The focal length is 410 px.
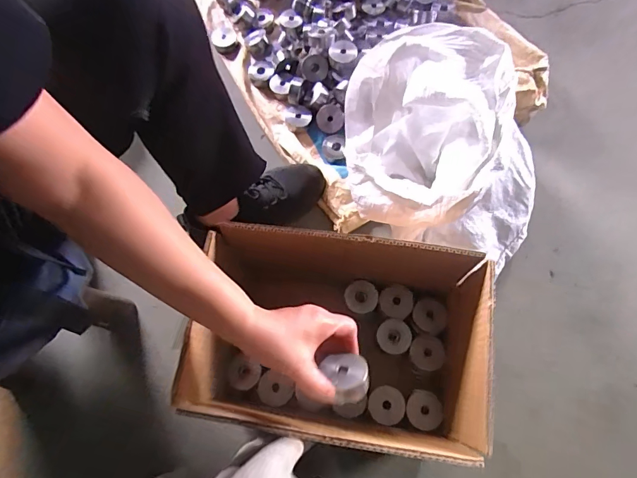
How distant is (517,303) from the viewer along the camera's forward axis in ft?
2.147

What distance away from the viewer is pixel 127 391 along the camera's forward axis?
649mm

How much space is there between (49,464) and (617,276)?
0.908 m

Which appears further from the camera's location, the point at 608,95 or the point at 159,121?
the point at 608,95

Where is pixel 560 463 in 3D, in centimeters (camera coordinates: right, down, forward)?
(34.1, 31.6, 58.4)

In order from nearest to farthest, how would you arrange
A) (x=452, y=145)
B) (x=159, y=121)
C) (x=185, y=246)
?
1. (x=185, y=246)
2. (x=159, y=121)
3. (x=452, y=145)

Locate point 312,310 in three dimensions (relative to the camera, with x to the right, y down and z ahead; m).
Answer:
(-0.006, 0.069, 0.397)

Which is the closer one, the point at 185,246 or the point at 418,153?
the point at 185,246

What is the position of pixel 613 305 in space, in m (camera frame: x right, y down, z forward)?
(0.452, 0.102, 0.634)

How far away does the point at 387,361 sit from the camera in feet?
1.857

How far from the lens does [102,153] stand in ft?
1.103

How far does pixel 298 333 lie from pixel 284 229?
0.400ft

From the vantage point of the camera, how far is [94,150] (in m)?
0.329

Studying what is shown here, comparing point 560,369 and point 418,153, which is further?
point 418,153

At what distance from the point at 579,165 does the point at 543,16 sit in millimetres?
356

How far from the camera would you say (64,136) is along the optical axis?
302 mm

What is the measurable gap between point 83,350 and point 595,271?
83.0 cm

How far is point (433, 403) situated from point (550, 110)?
56.4 centimetres

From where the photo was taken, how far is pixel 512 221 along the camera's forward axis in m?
0.650

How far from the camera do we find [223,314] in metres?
0.369

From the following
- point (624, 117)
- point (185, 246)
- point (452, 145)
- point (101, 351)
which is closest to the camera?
point (185, 246)

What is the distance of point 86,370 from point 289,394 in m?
0.345

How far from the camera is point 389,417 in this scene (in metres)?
0.537
